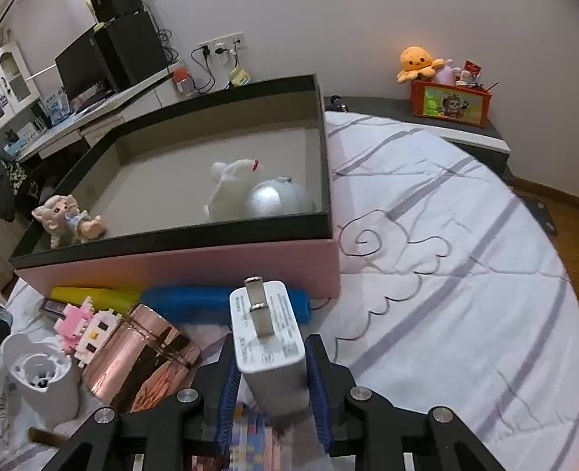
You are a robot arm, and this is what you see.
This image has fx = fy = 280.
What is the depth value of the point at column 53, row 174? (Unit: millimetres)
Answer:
1339
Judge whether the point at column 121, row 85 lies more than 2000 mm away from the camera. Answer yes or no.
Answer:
No
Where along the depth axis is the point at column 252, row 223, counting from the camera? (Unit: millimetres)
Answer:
117
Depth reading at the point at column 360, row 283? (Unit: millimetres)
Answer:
152
